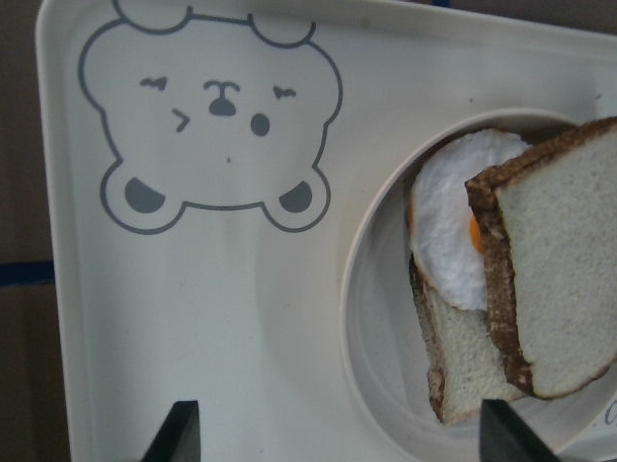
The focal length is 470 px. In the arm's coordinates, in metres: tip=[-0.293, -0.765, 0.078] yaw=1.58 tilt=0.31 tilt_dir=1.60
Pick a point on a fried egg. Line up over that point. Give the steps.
Fried egg: pixel (450, 234)
Where the gripper would land: (275, 343)
Gap right in the picture ≈ 0.079 m
Gap up in the picture ≈ 0.053 m
Picture right, in the arm's axes = (cos(yaw), sin(yaw)) = (cos(1.58), sin(1.58)) = (-0.009, 1.000)
Picture up, in the arm's axes = (-sin(yaw), cos(yaw)) = (-1.000, -0.009)
Move = gap right × picture right + gap up × picture up = 0.079 × (-0.009, 1.000) + 0.053 × (-1.000, -0.009) = (-0.054, 0.079) m
Target = tip + move = (-0.293, -0.765) + (-0.054, 0.079) = (-0.347, -0.686) m
Length of the move = √((-0.054)² + 0.079²) = 0.096 m
Lined up before the move (within 0.02 m)? 0.096 ≥ 0.02, so no
